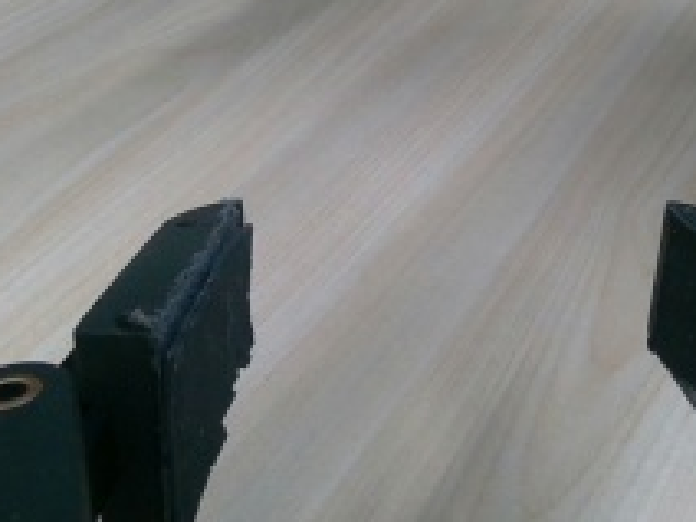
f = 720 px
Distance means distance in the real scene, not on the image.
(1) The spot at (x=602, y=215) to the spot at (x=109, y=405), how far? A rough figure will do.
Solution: I get 18 centimeters.
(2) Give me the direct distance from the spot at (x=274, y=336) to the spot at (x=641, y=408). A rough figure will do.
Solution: That's roughly 9 centimeters.
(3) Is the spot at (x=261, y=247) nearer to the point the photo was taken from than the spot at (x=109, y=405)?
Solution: No.
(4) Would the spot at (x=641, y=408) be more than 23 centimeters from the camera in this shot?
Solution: No.
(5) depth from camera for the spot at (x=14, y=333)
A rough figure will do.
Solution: 19 centimeters, roughly.
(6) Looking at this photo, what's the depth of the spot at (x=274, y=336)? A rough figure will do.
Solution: 19 centimeters or so.
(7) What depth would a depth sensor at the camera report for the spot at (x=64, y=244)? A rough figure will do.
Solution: That's 20 centimeters.
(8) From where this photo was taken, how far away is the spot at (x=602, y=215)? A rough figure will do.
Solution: The spot at (x=602, y=215) sits about 21 centimeters away.
